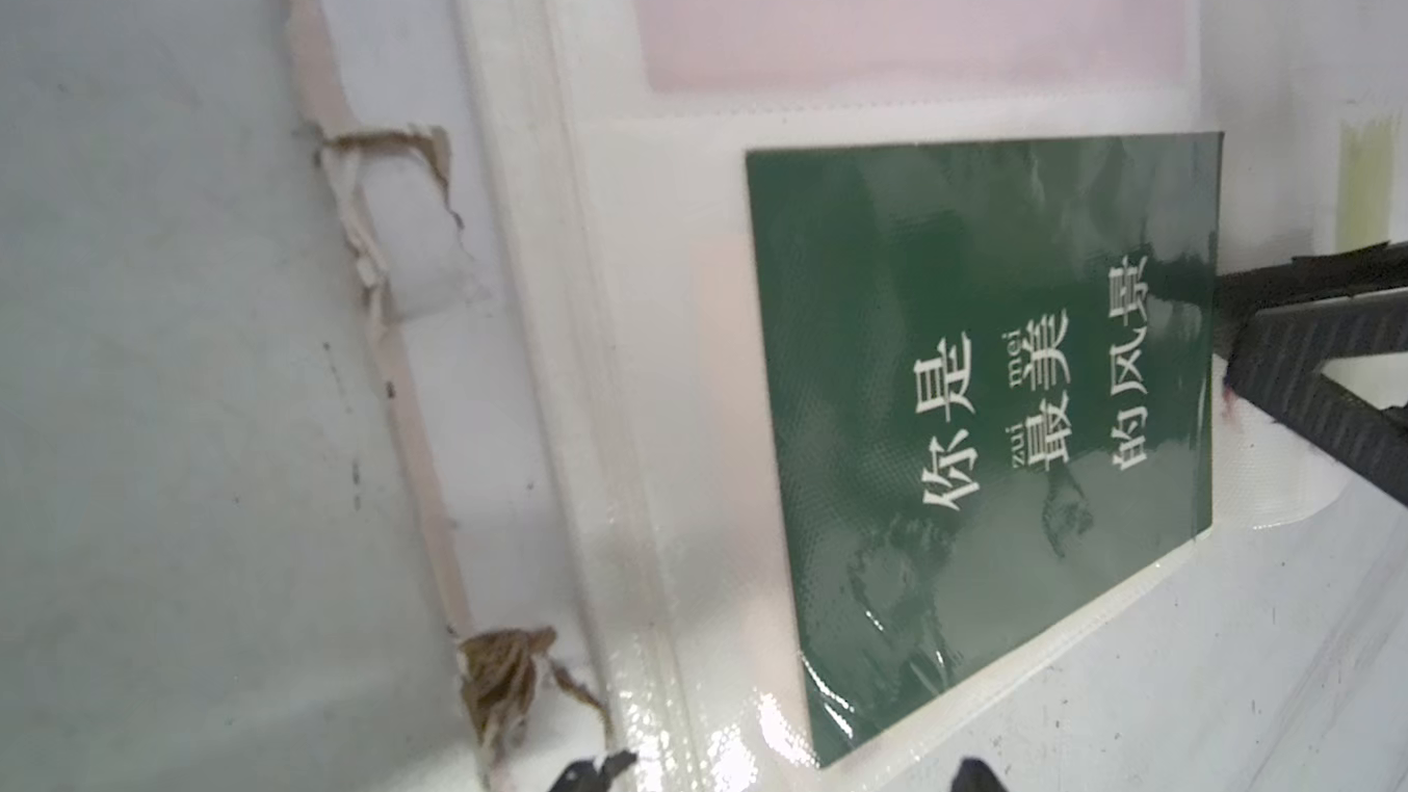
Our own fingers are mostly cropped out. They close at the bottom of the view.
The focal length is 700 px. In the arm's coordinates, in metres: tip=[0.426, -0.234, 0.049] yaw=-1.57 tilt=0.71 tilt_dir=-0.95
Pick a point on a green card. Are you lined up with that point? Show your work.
Green card: pixel (983, 285)
Going straight down, the gripper lands at: (665, 704)
Gap right in the image: about 0.059 m
Gap up in the image: about 0.066 m
Image right, in the arm's axes = (cos(yaw), sin(yaw)) = (cos(-1.57), sin(-1.57)) = (0.001, -1.000)
Image up, in the arm's axes = (-sin(yaw), cos(yaw)) = (1.000, 0.001)
Move = gap right * image right + gap up * image up = 0.059 * (0.001, -1.000) + 0.066 * (1.000, 0.001) = (0.066, -0.059) m
New position = tip + move = (0.426, -0.234) + (0.066, -0.059) = (0.492, -0.293) m
Length of the move = sqrt(0.066^2 + (-0.059)^2) = 0.089 m
Lined up (within 0.02 m)? 0.089 >= 0.02, so no
